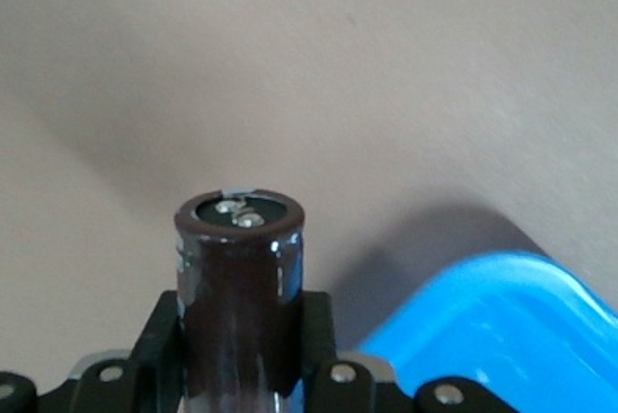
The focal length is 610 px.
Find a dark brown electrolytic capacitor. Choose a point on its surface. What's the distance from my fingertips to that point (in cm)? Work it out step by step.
Where the fingertips would meet: pixel (242, 348), depth ≈ 16.4 cm
Dark brown electrolytic capacitor: pixel (239, 325), depth ≈ 13.4 cm
Forward = object depth − fingertip depth = 13.4 − 16.4 = -3.0 cm
Right of the fingertips ≈ 0.1 cm
Down from the fingertips ≈ -1.6 cm
Distance = √(forward² + right² + down²) = √((-3.0)² + 0.1² + (-1.6)²) = 3.4 cm
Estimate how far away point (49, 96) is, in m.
0.237
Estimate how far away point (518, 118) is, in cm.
23.3
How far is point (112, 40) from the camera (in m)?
0.231
